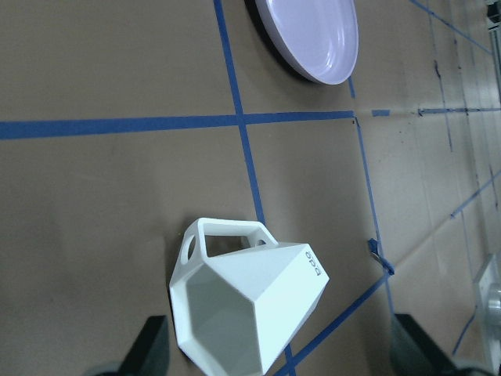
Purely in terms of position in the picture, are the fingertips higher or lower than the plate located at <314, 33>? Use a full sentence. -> In the picture, the fingertips appear lower than the plate located at <314, 33>.
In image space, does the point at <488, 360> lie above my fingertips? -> No.
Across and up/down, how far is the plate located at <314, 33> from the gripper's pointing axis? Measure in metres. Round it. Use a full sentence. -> Aligning the claw with the plate located at <314, 33> in the gripper's frame takes 0.06 metres right and 0.22 metres up.
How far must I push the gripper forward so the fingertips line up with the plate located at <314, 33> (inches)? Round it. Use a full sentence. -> The remaining forward travel before the fingers are even with the plate located at <314, 33> is 12 inches.
